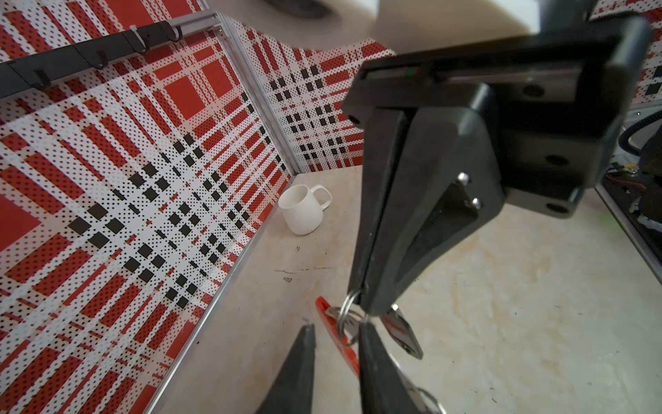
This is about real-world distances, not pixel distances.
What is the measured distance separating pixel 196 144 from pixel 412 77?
1.929ft

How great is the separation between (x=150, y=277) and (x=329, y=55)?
0.621 m

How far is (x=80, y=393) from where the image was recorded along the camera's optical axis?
365mm

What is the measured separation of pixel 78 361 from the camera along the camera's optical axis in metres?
0.364

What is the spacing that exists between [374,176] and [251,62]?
2.350 feet

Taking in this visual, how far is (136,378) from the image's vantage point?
1.417ft

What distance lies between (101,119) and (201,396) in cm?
46.8

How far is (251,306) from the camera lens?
481mm

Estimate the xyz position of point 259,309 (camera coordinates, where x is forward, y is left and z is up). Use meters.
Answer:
(0.469, 0.155, -0.198)

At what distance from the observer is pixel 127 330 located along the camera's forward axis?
423mm

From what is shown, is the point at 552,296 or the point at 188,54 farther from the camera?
the point at 188,54

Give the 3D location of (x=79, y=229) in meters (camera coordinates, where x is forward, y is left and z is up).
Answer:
(0.369, 0.408, -0.036)

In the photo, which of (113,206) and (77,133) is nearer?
(77,133)

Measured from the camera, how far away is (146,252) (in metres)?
0.456

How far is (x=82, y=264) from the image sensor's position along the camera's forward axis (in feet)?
1.217

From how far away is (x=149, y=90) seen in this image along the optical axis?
46.1 cm

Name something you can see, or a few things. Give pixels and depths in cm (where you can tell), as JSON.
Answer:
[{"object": "white mug", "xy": [305, 210], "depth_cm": 54.1}, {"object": "red segment", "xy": [347, 351]}]

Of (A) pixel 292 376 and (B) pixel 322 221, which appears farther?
(B) pixel 322 221
